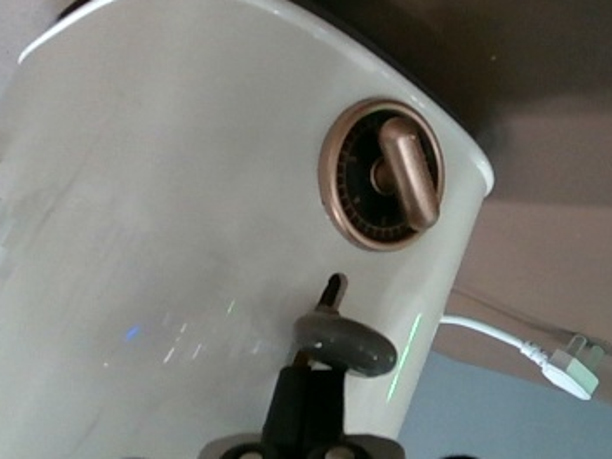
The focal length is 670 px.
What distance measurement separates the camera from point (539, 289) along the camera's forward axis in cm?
39.1

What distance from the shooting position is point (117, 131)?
6.36 inches

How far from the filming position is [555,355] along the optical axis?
1.524 feet

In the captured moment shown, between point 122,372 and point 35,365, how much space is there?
0.018m

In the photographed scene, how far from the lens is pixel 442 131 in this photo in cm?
18.3

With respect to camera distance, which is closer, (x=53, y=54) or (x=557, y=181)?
(x=53, y=54)

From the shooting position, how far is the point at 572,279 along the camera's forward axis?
0.345 m

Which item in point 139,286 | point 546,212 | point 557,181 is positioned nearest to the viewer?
point 139,286

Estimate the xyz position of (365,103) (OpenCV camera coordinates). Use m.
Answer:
(0.015, -0.032, 0.167)

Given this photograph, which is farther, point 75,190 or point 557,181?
point 557,181

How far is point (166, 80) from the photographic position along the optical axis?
162mm

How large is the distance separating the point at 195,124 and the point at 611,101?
0.111 metres

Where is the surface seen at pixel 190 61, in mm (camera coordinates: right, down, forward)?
(-28, -41, 162)

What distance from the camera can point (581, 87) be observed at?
0.572ft

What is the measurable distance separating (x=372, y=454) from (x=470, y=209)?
103 millimetres

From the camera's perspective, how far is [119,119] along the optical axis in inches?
6.40

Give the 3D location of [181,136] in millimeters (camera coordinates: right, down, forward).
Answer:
(-29, -22, 158)

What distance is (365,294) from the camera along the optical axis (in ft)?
0.574

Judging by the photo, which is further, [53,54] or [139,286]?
[53,54]

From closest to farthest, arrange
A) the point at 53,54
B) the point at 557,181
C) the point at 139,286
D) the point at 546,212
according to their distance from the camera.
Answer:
the point at 139,286 < the point at 53,54 < the point at 557,181 < the point at 546,212

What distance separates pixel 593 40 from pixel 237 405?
12.0 centimetres

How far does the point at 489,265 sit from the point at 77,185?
0.278 m

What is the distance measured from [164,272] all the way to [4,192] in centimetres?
5.4
